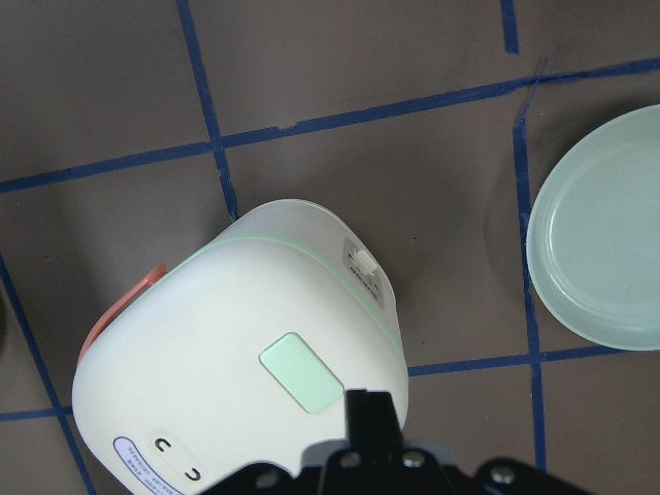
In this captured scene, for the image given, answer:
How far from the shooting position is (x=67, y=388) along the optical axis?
0.49 metres

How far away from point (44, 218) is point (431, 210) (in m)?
0.35

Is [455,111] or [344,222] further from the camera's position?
[344,222]

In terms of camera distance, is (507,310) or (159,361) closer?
(159,361)

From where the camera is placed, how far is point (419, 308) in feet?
1.38

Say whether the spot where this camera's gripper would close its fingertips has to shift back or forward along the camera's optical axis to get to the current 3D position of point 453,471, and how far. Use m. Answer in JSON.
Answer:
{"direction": "back", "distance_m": 0.044}

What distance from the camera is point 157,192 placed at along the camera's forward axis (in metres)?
0.41

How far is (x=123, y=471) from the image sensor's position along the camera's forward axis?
272 mm

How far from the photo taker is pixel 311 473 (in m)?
0.12

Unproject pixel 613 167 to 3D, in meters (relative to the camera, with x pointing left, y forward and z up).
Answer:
(-0.212, 0.361, 0.060)

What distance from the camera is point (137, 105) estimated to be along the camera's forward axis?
0.39 meters

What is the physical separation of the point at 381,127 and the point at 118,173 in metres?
0.23

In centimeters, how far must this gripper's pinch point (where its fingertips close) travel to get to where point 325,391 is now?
9.0

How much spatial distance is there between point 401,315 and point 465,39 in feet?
0.74

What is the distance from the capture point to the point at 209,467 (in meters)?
0.27

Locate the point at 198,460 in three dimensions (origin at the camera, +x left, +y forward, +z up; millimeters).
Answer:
(74, 264, -118)

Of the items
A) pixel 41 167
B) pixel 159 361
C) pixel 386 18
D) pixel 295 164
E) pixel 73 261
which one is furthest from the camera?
pixel 73 261

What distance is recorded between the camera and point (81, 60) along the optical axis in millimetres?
387

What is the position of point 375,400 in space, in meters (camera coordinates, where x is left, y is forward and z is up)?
(-0.014, 0.149, -0.048)

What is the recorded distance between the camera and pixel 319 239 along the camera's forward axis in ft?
0.95

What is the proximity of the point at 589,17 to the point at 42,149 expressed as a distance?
17.62 inches

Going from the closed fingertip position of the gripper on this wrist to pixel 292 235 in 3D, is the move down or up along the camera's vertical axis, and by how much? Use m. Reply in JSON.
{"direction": "up", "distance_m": 0.064}

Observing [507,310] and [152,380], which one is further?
[507,310]

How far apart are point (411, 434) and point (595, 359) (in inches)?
7.04

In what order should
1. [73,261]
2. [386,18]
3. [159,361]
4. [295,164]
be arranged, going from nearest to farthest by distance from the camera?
[159,361], [386,18], [295,164], [73,261]

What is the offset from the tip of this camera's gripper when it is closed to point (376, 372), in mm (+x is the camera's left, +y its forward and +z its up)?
(-12, 91, -8)

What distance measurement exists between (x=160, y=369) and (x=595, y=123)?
34.7 cm
